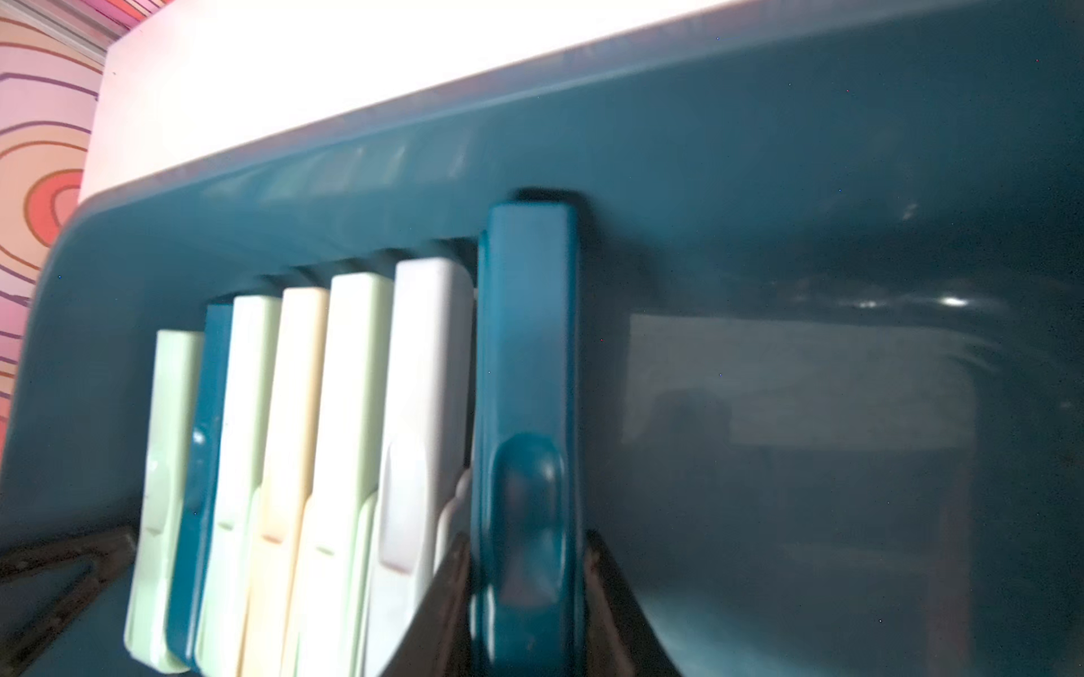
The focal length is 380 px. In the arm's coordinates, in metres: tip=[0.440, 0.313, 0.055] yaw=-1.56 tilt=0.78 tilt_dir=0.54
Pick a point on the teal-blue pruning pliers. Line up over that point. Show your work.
Teal-blue pruning pliers: pixel (529, 351)
Going straight down, the gripper lands at: (529, 554)
Offset right in the picture ≈ 0.010 m
Offset up in the picture ≈ 0.044 m
Picture right, in the arm's axes = (cos(yaw), sin(yaw)) = (cos(-1.56), sin(-1.56)) = (0.011, -1.000)
Picture up, in the arm's axes = (-sin(yaw), cos(yaw)) = (1.000, 0.011)
Move = offset right · picture right + offset up · picture up = 0.010 · (0.011, -1.000) + 0.044 · (1.000, 0.011) = (0.044, -0.010) m
Target = tip + move = (0.440, 0.313) + (0.044, -0.010) = (0.484, 0.303) m
Distance to move = √(0.044² + (-0.010)²) = 0.045 m
Lined up before the move (within 0.02 m)? 0.045 ≥ 0.02, so no
